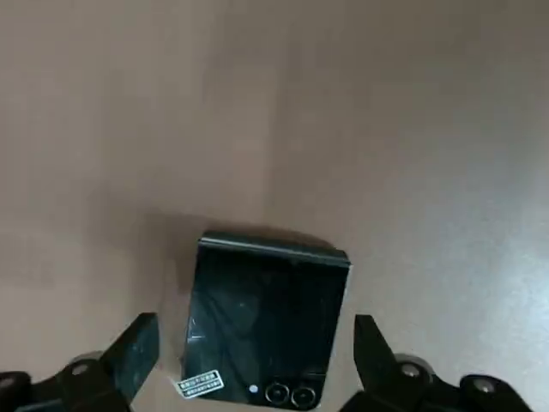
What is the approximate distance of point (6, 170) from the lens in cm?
15.9

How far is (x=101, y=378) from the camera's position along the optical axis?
9.0 cm

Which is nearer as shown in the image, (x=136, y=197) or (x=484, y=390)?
(x=484, y=390)

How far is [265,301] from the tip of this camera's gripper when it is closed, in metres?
0.008

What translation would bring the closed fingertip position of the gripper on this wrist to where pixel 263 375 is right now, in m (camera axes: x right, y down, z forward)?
(0.002, 0.031, 0.008)

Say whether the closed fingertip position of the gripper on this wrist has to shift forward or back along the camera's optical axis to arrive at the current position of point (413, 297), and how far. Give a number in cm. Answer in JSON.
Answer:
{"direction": "forward", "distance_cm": 1.9}

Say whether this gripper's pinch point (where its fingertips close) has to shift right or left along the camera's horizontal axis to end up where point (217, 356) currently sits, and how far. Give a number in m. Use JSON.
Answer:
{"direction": "left", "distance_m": 0.020}

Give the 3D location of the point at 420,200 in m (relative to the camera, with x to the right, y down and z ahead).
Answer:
(0.072, -0.005, 0.166)

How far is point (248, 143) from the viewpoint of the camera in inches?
6.29

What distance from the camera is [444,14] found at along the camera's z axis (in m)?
0.152

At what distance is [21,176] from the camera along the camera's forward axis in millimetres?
160

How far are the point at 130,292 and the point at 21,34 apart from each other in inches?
5.10

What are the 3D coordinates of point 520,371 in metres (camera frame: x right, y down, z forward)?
(0.136, 0.089, 0.184)

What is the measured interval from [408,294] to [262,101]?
0.406ft

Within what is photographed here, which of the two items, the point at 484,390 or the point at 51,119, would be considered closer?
the point at 484,390

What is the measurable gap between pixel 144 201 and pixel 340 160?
0.098 meters

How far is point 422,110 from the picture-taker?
15.9 centimetres

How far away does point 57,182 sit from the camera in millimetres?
160

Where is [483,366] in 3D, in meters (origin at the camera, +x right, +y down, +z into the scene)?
(0.115, 0.086, 0.182)

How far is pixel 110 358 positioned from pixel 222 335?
6.2cm

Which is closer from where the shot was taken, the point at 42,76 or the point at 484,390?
the point at 484,390

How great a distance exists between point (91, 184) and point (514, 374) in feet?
0.810

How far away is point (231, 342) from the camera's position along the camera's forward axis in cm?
16.1

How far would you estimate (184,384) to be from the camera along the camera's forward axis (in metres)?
0.165

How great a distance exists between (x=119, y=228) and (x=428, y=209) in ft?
0.508
